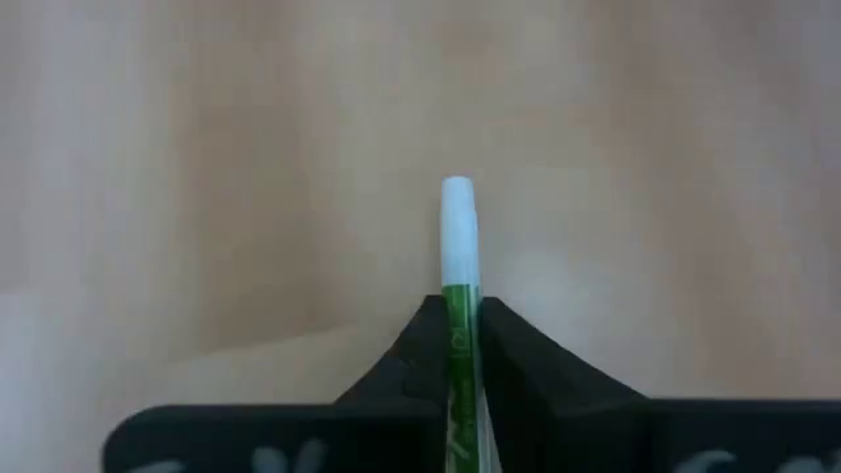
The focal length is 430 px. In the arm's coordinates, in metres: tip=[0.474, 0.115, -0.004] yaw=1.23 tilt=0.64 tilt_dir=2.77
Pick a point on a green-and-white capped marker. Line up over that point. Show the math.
Green-and-white capped marker: at (457, 284)
Where the gripper would land: (460, 313)
Error right in the image ~ -0.003 m
Error up in the image ~ 0.004 m
Image right, in the arm's axes = (cos(yaw), sin(yaw)) = (cos(1.23), sin(1.23)) = (0.334, 0.942)
Image up, in the arm's axes = (-sin(yaw), cos(yaw)) = (-0.942, 0.334)
Move = error right * image right + error up * image up = -0.003 * (0.334, 0.942) + 0.004 * (-0.942, 0.334) = (-0.005, -0.001) m
Goal = tip + move = (0.474, 0.115) + (-0.005, -0.001) = (0.469, 0.114) m
Distance to move = sqrt((-0.005)**2 + (-0.001)**2) = 0.005 m
Already lined up (within 0.02 m)? 0.005 < 0.02, so yes
